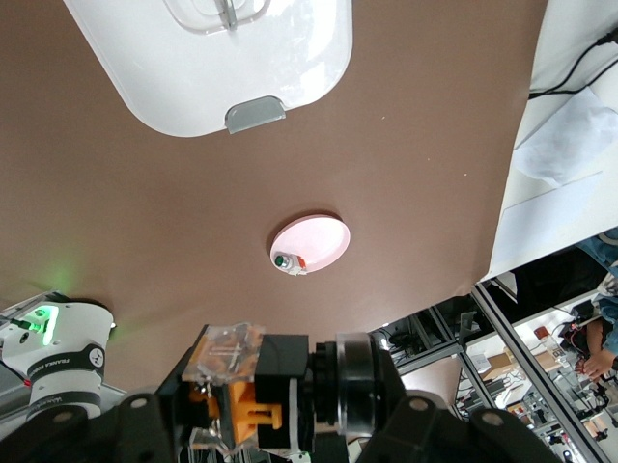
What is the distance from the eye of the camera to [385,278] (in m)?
1.060

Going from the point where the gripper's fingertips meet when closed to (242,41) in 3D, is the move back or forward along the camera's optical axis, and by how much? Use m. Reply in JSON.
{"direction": "forward", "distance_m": 0.180}

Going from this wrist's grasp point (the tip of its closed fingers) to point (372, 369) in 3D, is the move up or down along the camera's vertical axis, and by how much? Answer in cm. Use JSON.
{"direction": "up", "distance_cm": 1.8}

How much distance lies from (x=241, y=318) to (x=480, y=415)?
932 mm

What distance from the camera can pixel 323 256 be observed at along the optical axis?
86.9cm

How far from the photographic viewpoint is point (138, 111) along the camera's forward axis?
0.366 metres

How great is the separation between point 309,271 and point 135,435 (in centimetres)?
78.0

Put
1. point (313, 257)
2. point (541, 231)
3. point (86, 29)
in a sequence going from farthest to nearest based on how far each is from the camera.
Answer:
point (541, 231) → point (313, 257) → point (86, 29)

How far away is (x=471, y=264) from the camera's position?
45.59 inches

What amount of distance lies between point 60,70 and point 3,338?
0.596 meters

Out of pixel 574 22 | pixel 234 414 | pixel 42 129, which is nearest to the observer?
pixel 234 414

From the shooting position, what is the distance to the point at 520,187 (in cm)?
93.7

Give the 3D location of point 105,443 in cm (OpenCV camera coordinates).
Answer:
(-5.7, 5.8, 10.3)

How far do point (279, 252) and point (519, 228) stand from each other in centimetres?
73.6

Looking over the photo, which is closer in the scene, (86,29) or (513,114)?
(86,29)

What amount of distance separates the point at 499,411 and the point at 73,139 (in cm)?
59.1

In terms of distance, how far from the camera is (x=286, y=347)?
128mm

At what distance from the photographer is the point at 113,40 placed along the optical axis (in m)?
0.315

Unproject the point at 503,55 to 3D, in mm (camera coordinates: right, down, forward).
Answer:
(321, -302, 621)

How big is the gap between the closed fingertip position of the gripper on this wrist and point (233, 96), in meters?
0.305

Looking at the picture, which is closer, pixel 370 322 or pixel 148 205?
pixel 148 205

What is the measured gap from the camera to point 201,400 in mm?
121

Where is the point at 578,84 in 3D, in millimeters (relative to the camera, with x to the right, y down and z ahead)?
(525, -298, 730)

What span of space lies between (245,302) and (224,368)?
0.840 m

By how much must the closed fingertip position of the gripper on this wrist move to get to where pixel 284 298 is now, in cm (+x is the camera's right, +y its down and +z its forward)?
(-6.2, 10.2, 81.6)

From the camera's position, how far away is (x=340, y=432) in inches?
4.81

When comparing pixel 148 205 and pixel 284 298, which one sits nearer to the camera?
pixel 148 205
